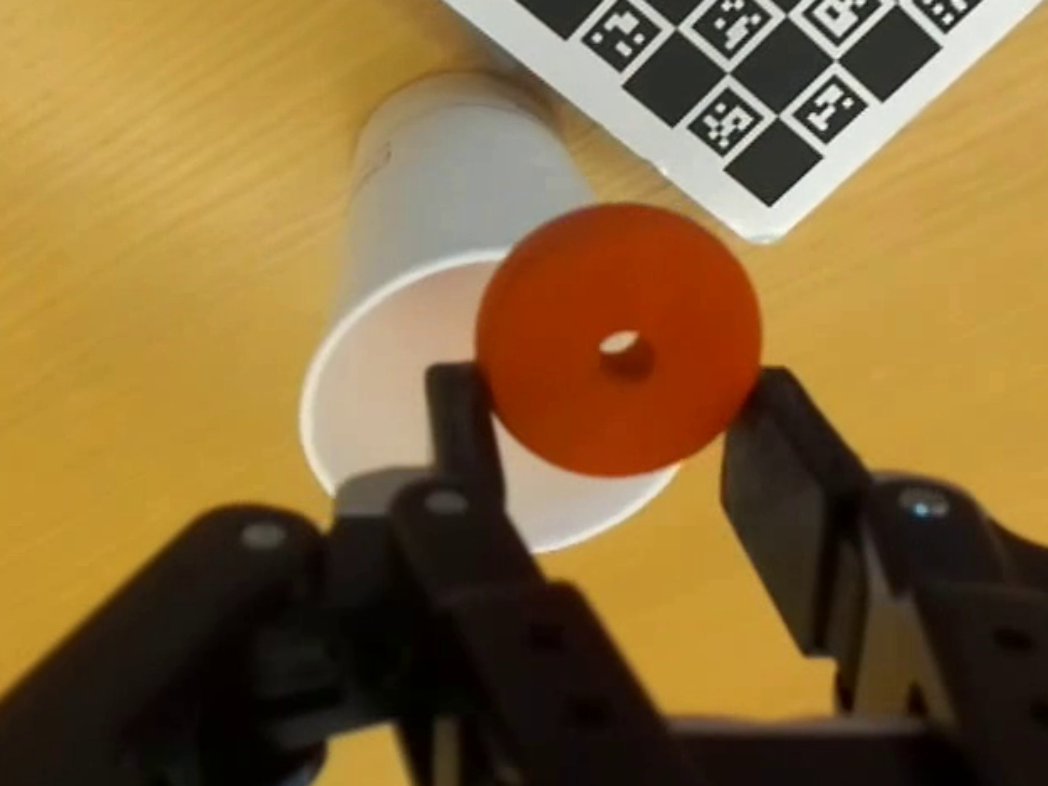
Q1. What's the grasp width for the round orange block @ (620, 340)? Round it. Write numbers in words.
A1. three centimetres

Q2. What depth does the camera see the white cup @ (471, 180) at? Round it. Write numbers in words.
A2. twenty-seven centimetres

